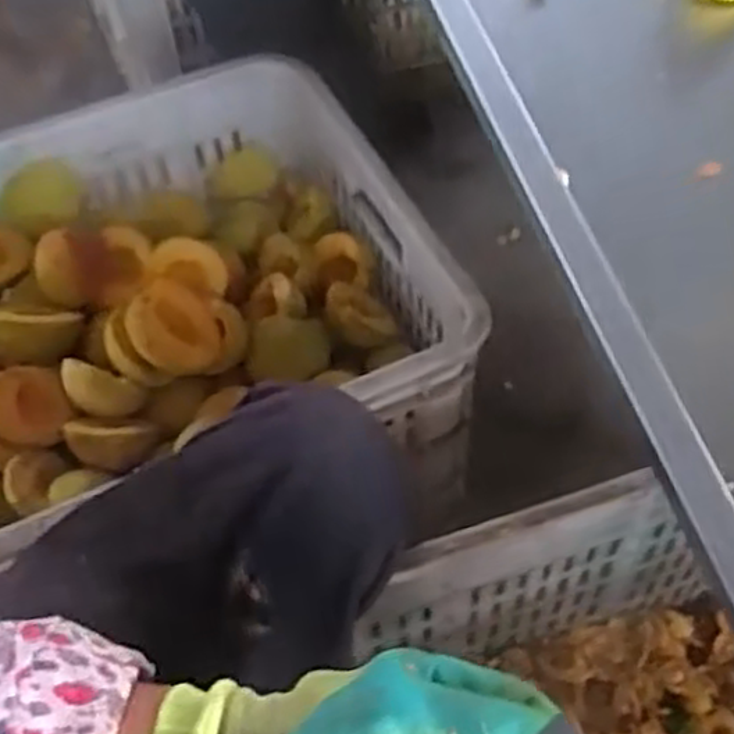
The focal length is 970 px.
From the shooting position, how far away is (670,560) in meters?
0.72

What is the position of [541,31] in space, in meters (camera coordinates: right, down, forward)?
(0.127, -0.232, 0.716)

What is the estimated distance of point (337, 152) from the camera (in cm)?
87.7

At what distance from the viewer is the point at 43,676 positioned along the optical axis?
12.50 inches

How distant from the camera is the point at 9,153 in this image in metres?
0.84

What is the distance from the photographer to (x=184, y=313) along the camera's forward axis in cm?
74.2

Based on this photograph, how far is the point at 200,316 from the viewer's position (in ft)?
2.44

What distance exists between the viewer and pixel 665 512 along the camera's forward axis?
2.124ft

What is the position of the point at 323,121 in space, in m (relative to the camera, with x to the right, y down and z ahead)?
(-0.031, -0.201, 0.874)

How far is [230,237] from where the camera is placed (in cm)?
93.2

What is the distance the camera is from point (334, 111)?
864mm

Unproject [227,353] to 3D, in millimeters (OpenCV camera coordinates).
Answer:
(-99, -5, 746)
